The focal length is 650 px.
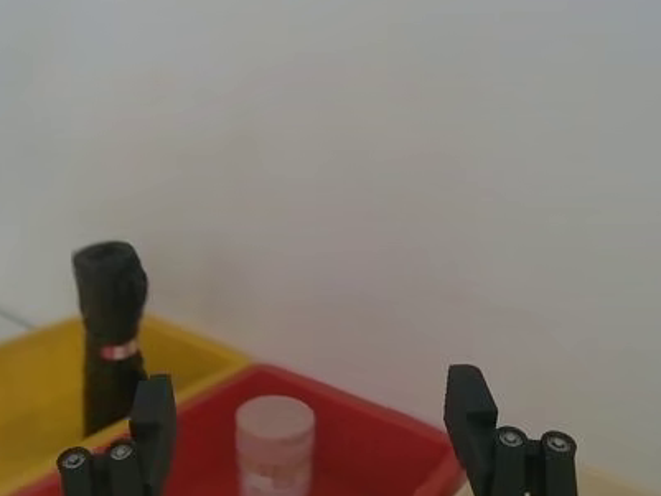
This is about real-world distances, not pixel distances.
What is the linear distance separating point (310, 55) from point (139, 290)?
0.657 feet

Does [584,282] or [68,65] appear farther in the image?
[68,65]

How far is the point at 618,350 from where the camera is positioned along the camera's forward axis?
369mm

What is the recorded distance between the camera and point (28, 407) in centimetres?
52.0

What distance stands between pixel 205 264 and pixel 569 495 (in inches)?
16.29

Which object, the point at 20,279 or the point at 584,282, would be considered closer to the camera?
the point at 584,282

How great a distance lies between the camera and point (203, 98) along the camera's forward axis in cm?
49.0

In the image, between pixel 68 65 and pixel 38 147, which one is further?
pixel 38 147

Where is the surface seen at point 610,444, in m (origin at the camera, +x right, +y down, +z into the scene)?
(0.161, 0.113, 0.382)

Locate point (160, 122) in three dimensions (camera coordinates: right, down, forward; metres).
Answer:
(-0.139, -0.102, 0.519)

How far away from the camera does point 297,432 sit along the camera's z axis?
0.392 metres

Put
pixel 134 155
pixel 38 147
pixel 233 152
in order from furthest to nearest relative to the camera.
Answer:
1. pixel 38 147
2. pixel 134 155
3. pixel 233 152

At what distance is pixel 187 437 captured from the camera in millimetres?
432

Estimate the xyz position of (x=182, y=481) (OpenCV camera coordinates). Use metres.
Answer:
(-0.102, 0.160, 0.435)

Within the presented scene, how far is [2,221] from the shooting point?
2.218ft

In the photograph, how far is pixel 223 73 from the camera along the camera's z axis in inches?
18.72

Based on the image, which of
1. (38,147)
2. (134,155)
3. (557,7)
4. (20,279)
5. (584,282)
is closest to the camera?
(557,7)

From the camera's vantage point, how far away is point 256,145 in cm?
47.2

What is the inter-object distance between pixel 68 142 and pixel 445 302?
0.384m

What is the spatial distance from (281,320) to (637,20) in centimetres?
30.2

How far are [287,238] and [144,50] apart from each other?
196 mm

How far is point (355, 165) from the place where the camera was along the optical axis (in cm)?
43.3

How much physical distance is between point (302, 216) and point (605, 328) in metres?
0.208
